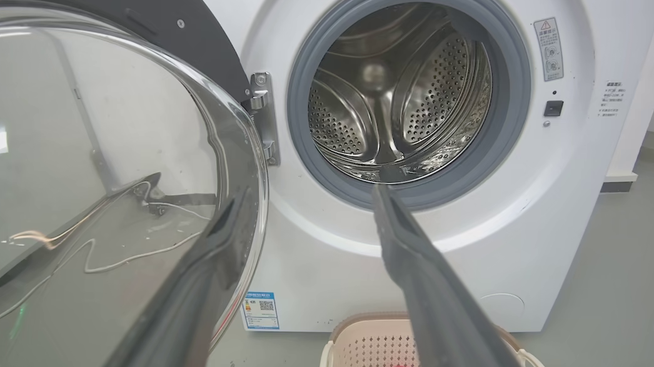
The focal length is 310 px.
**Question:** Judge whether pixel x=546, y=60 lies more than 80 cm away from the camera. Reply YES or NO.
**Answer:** NO

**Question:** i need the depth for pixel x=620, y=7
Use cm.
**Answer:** Roughly 35.8 cm.

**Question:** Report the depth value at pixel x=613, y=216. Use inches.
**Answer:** That's 39.4 in.

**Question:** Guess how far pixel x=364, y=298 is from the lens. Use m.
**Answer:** 0.597 m from the camera.

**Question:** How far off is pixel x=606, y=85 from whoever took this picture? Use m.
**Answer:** 0.400 m or so.

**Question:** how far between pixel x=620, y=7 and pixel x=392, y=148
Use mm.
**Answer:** My estimate is 556 mm.

